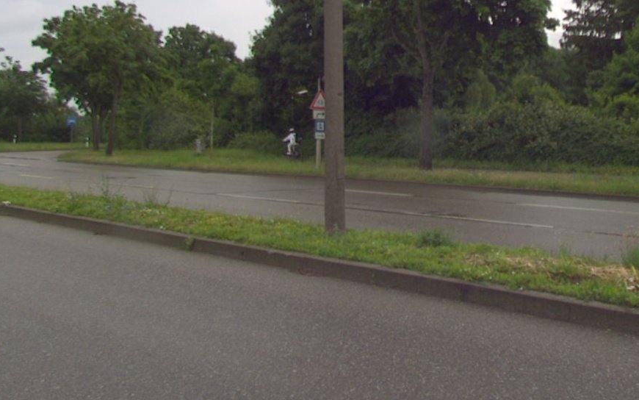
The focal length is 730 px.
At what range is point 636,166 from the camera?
2400cm

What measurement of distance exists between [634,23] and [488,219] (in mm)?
37948

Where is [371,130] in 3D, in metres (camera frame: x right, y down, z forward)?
(2.48, -3.20, 34.74)

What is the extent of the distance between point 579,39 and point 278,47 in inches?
986

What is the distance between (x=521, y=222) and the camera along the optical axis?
12.0 metres

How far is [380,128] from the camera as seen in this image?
3513 centimetres

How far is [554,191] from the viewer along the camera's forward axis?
18854mm

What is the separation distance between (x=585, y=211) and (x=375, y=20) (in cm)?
1511

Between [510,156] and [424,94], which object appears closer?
[510,156]

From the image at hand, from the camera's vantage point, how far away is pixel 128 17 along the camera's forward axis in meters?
42.6

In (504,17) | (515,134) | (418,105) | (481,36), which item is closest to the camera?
(504,17)

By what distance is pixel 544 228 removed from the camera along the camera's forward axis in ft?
36.2

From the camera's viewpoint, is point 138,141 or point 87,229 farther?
point 138,141

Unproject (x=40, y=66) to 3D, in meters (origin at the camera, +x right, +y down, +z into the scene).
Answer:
(-21.91, -10.38, 60.36)

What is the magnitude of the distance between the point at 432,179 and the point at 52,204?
40.1 ft

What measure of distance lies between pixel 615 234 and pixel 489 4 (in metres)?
12.7

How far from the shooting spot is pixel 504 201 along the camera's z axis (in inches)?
667

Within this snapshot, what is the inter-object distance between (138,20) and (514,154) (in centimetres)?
2462

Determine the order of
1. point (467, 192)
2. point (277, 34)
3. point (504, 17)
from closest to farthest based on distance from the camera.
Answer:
1. point (467, 192)
2. point (504, 17)
3. point (277, 34)

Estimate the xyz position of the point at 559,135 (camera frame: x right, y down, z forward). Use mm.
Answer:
(9150, -2319, 27033)

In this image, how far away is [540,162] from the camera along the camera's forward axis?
2666cm

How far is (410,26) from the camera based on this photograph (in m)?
27.5
